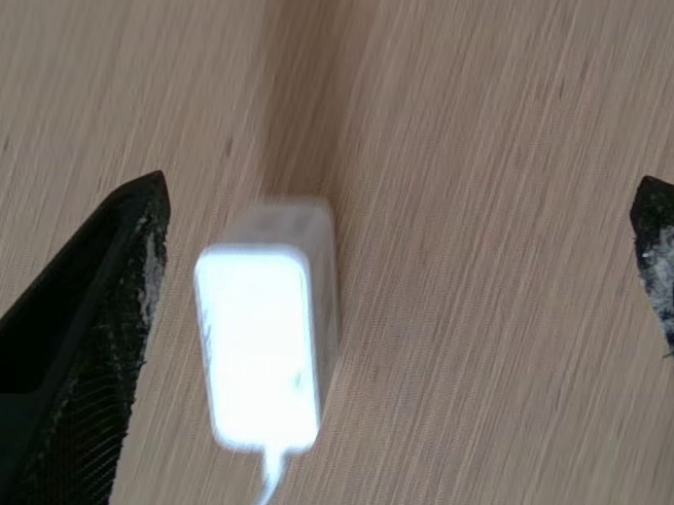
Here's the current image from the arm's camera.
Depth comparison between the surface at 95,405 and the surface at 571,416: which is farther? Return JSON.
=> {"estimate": "surface at 571,416"}
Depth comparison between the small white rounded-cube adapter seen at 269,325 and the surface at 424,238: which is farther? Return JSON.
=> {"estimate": "surface at 424,238"}
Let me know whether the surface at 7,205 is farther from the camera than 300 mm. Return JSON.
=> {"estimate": false}
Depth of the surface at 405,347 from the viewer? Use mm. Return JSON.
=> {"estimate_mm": 209}
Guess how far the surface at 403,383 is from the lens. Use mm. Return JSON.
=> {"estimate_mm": 209}
